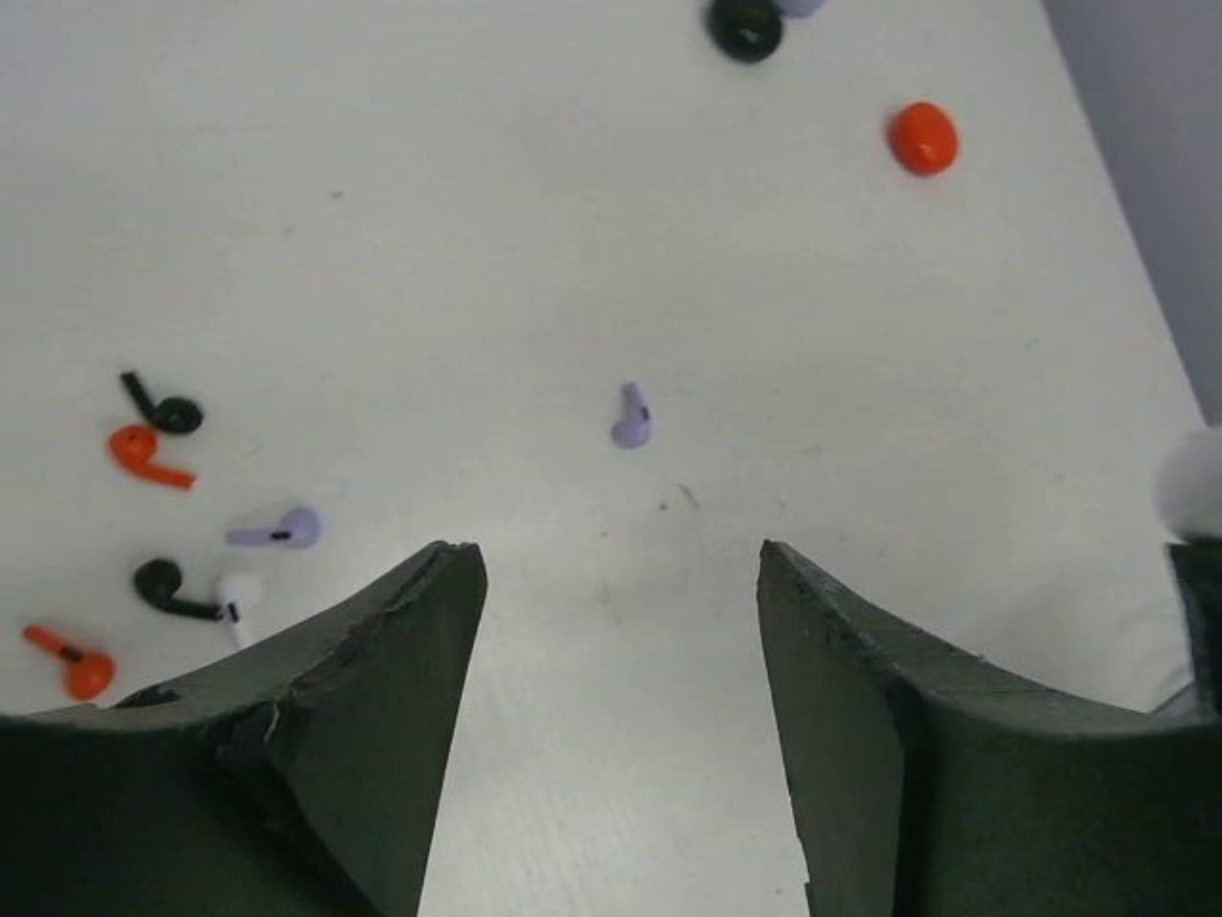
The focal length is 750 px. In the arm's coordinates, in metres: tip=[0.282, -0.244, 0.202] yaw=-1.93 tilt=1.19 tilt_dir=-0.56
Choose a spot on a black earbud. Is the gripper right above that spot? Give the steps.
Black earbud: at (176, 415)
Going straight down, the gripper lands at: (419, 611)
Error right in the image: about -0.098 m
Error up in the image: about 0.069 m
Image right, in the arm's axes = (cos(yaw), sin(yaw)) = (cos(-1.93), sin(-1.93)) = (-0.352, -0.936)
Image up, in the arm's axes = (-sin(yaw), cos(yaw)) = (0.936, -0.352)
Move = error right * image right + error up * image up = -0.098 * (-0.352, -0.936) + 0.069 * (0.936, -0.352) = (0.099, 0.067) m
New position = tip + move = (0.282, -0.244) + (0.099, 0.067) = (0.381, -0.177) m
Distance to move = sqrt(0.099^2 + 0.067^2) = 0.120 m
Lined up (within 0.02 m)? 0.120 >= 0.02, so no
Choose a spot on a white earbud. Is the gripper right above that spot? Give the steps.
White earbud: at (239, 591)
Going straight down, the gripper lands at: (419, 611)
Error right in the image: about -0.068 m
Error up in the image: about 0.005 m
Image right, in the arm's axes = (cos(yaw), sin(yaw)) = (cos(-1.93), sin(-1.93)) = (-0.352, -0.936)
Image up, in the arm's axes = (-sin(yaw), cos(yaw)) = (0.936, -0.352)
Move = error right * image right + error up * image up = -0.068 * (-0.352, -0.936) + 0.005 * (0.936, -0.352) = (0.029, 0.062) m
New position = tip + move = (0.282, -0.244) + (0.029, 0.062) = (0.311, -0.182) m
Distance to move = sqrt(0.029^2 + 0.062^2) = 0.068 m
Lined up (within 0.02 m)? 0.068 >= 0.02, so no
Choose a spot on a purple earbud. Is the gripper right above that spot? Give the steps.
Purple earbud: at (631, 434)
Going straight down, the gripper lands at: (419, 611)
Error right in the image: about 0.093 m
Error up in the image: about 0.088 m
Image right, in the arm's axes = (cos(yaw), sin(yaw)) = (cos(-1.93), sin(-1.93)) = (-0.352, -0.936)
Image up, in the arm's axes = (-sin(yaw), cos(yaw)) = (0.936, -0.352)
Move = error right * image right + error up * image up = 0.093 * (-0.352, -0.936) + 0.088 * (0.936, -0.352) = (0.050, -0.118) m
New position = tip + move = (0.282, -0.244) + (0.050, -0.118) = (0.332, -0.362) m
Distance to move = sqrt(0.050^2 + (-0.118)^2) = 0.128 m
Lined up (within 0.02 m)? 0.128 >= 0.02, so no
